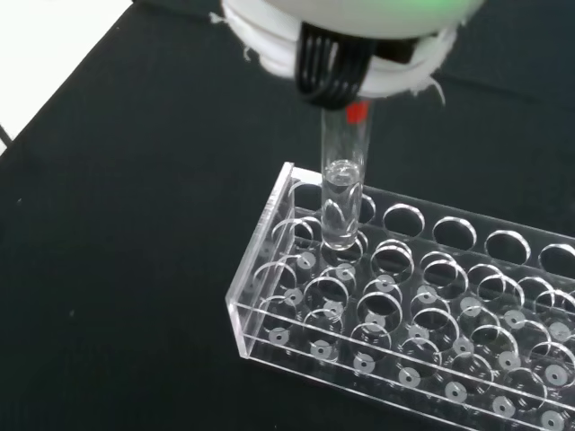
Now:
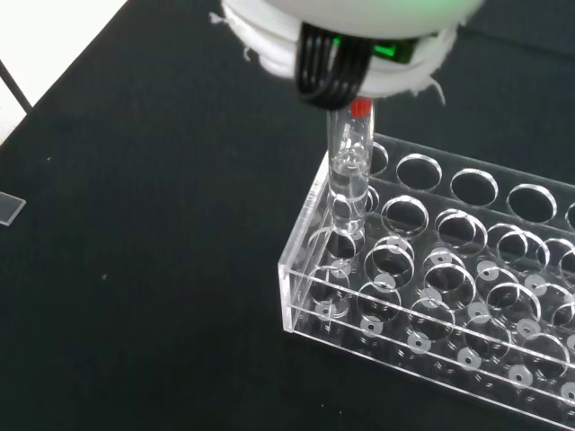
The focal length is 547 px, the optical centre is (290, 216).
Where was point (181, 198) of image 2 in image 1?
[143, 237]
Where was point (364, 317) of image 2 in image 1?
[311, 343]
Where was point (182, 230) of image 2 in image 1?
[144, 266]
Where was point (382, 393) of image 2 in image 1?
[329, 412]
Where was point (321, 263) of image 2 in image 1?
[273, 293]
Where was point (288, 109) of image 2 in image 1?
[244, 149]
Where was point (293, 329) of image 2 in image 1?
[249, 355]
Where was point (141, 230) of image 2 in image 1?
[105, 268]
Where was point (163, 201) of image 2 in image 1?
[126, 240]
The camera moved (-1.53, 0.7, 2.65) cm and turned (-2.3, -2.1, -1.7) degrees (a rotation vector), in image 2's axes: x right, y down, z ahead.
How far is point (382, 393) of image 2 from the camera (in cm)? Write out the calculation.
Match in image 1: (329, 412)
Lens distortion: small
Corrected for the turn = (329, 412) rotated by (2.3, 2.1, 1.7) degrees = (343, 389)
Disparity in x = 343 - 382 = -39 px
Pixels from centre = 343 - 290 = 53 px
Depth = (focal length * move right - pixels from centre * move ahead) / disparity = (547 * (-1.53) - 53 * 2.65) / (-39) = (-836.91 - 140.45) / (-39) = -977.36 / (-39) = 25.1 cm
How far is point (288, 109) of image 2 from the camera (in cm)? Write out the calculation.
Match in image 1: (244, 149)
Lens distortion: small
Corrected for the turn = (244, 149) rotated by (2.3, 2.1, 1.7) degrees = (266, 126)
Disparity in x = 266 - 288 = -22 px
Pixels from centre = 266 - 290 = -24 px
Depth = (focal length * move right - pixels from centre * move ahead) / disparity = (547 * (-1.53) - (-24) * 2.65) / (-22) = (-836.91 - (-63.6)) / (-22) = -773.31 / (-22) = 35.2 cm
